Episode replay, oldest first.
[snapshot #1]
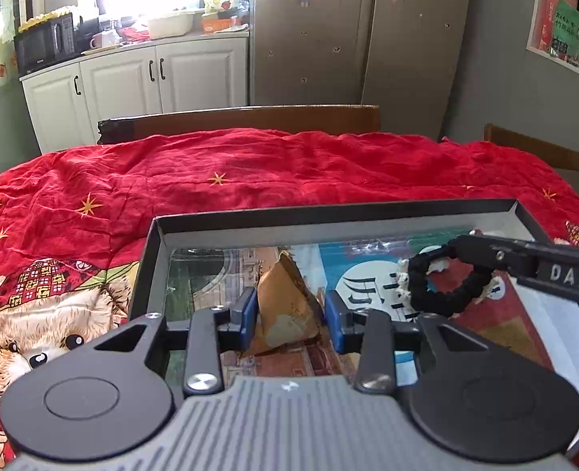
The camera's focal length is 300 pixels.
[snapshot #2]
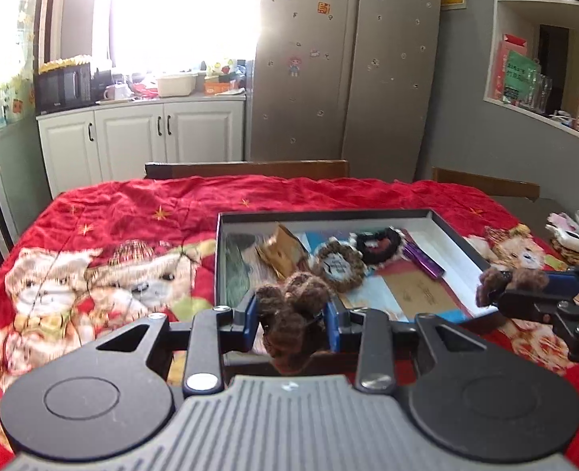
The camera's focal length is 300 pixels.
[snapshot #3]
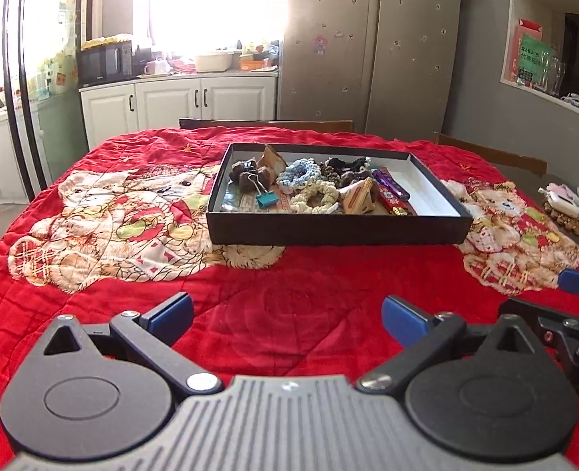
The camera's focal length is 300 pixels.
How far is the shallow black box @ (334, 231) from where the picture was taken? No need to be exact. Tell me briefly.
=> It's about 32 centimetres away.
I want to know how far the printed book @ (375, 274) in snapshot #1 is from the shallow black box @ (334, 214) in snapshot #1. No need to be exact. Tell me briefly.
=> Roughly 5 centimetres.
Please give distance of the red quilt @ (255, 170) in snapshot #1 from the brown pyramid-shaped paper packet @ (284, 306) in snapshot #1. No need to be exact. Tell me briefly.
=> Roughly 19 centimetres.
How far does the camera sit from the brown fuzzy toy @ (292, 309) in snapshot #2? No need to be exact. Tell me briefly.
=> It's 14 centimetres away.
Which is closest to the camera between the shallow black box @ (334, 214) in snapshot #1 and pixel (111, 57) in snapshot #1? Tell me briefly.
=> It's the shallow black box @ (334, 214) in snapshot #1.
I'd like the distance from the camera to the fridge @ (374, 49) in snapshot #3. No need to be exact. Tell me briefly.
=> Somewhere near 121 centimetres.
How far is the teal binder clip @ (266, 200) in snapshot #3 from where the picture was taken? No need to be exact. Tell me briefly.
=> That's 37 centimetres.
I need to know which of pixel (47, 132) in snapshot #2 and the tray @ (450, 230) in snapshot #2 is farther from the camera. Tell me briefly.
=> Probably pixel (47, 132) in snapshot #2.
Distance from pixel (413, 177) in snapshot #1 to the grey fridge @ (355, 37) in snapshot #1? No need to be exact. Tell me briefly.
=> About 95 centimetres.
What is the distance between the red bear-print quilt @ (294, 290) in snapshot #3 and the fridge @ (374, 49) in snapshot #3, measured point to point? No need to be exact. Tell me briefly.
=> Around 140 centimetres.
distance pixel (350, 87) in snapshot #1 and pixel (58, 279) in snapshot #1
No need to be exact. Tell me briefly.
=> About 119 centimetres, straight-line.
